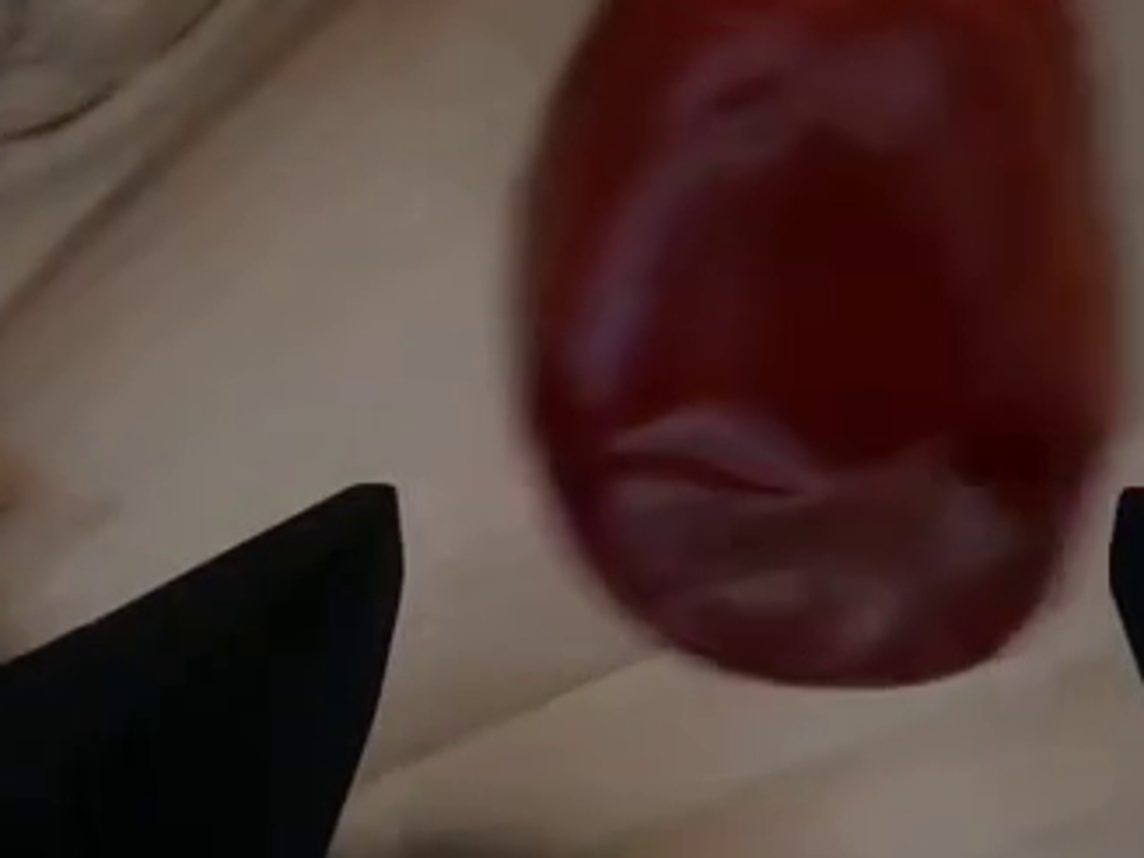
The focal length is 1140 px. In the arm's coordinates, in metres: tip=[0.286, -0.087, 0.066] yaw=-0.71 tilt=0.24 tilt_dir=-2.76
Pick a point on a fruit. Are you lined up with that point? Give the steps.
Fruit: at (820, 281)
Going straight down, the gripper lands at: (775, 494)
Gap right in the picture ≈ 0.004 m
Gap up in the picture ≈ 0.020 m
Picture right, in the arm's axes = (cos(yaw), sin(yaw)) = (cos(-0.71), sin(-0.71)) = (0.758, -0.652)
Picture up, in the arm's axes = (-sin(yaw), cos(yaw)) = (0.652, 0.758)
Move = gap right × picture right + gap up × picture up = 0.004 × (0.758, -0.652) + 0.020 × (0.652, 0.758) = (0.016, 0.013) m
Target = tip + move = (0.286, -0.087) + (0.016, 0.013) = (0.302, -0.074) m
Distance to move = √(0.016² + 0.013²) = 0.021 m
Lined up (within 0.02 m)? 0.021 ≥ 0.02, so no
